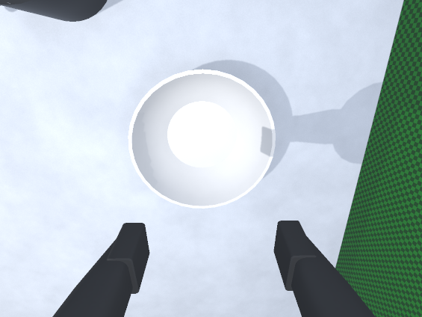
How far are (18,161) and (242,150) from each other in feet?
0.753

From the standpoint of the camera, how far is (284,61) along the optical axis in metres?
0.226

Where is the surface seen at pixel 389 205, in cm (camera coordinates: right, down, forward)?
(48.8, 12.8, 65.5)

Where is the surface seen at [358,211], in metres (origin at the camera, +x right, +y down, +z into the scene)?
(0.484, 0.175, 0.784)

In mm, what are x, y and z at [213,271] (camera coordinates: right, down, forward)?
(4, 153, 328)

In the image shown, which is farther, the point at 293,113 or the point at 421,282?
the point at 421,282

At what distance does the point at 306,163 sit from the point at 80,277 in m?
0.319

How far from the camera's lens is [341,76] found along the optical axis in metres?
0.235

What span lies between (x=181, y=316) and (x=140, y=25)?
0.381m

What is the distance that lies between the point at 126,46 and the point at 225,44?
0.087 metres

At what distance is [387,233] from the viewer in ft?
2.180

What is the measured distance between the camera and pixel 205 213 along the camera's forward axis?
28.9 cm

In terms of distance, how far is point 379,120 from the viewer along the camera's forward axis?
68.0cm

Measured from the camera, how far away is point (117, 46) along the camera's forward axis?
0.697 ft

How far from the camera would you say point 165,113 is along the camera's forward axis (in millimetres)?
229

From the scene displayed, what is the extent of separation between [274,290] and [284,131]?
242mm

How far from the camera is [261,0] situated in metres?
0.205

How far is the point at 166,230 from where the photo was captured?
29.6 cm

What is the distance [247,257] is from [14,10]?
13.79 inches
